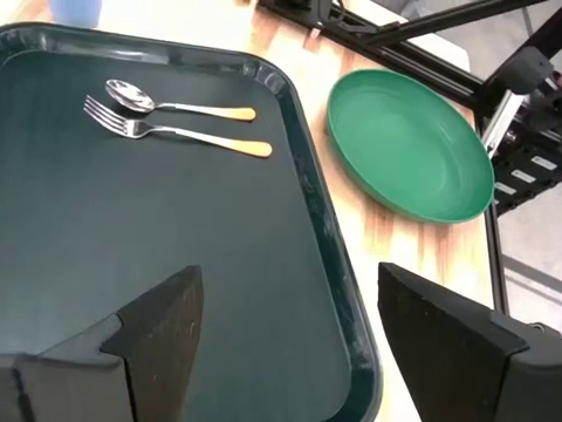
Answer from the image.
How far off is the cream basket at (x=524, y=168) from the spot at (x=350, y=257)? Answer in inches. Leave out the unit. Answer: Not visible
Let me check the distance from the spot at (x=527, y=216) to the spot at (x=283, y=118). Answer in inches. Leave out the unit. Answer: 87.9
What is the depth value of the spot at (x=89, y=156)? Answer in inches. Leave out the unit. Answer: 14.4
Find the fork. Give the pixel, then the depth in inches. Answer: (x=180, y=133), 16.3 in
